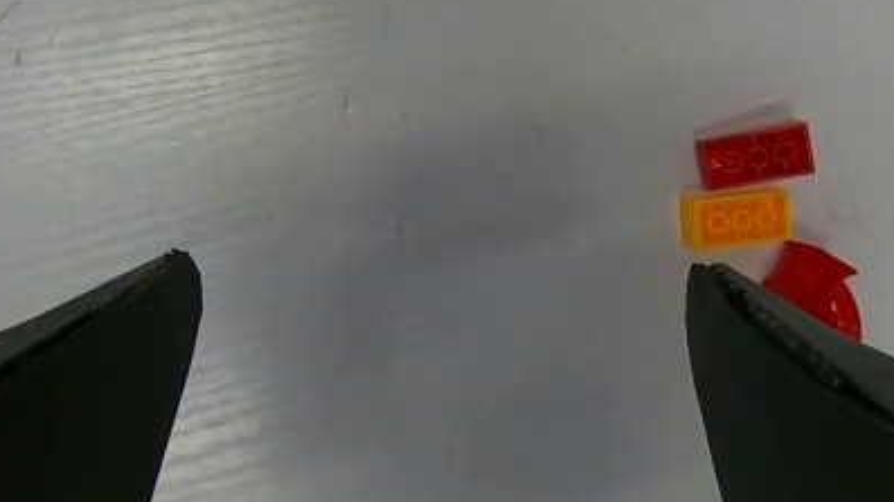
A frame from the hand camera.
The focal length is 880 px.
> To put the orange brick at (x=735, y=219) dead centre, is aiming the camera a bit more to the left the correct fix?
no
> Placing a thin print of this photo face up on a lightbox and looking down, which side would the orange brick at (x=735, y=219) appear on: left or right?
right
